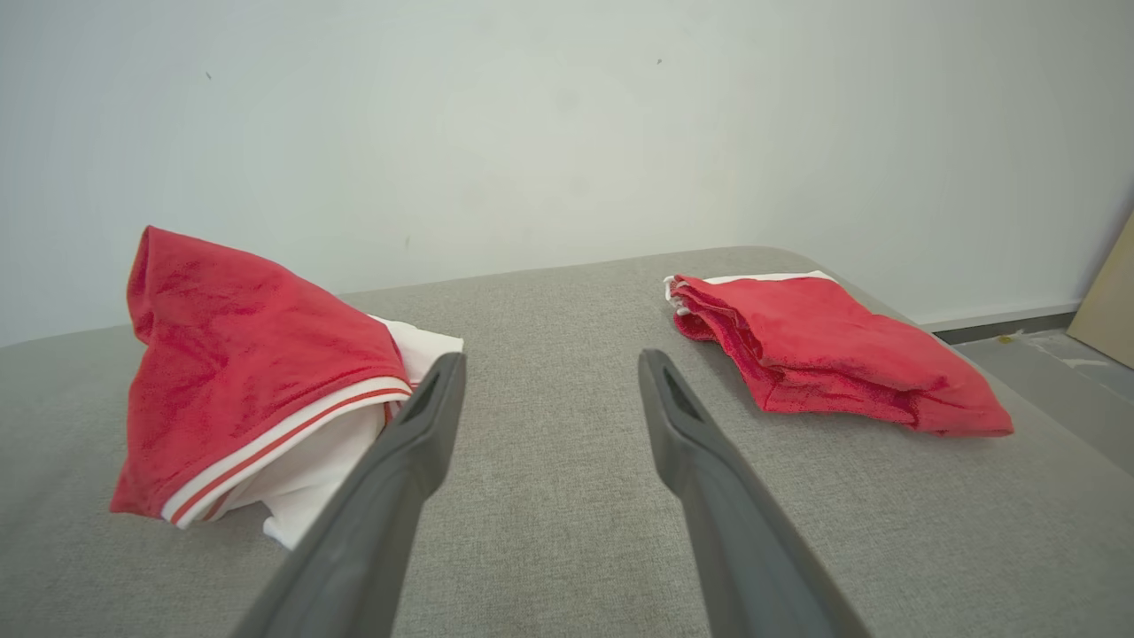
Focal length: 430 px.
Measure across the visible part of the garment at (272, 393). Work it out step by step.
Physical size: about 12.7 cm
Opposite edges: (242, 503), (304, 280)
Apparent size = sqrt((304 - 242)^2 + (503 - 280)^2) = 231 px
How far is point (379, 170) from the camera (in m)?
0.578
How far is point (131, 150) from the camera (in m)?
0.530
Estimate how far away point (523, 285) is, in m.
0.443
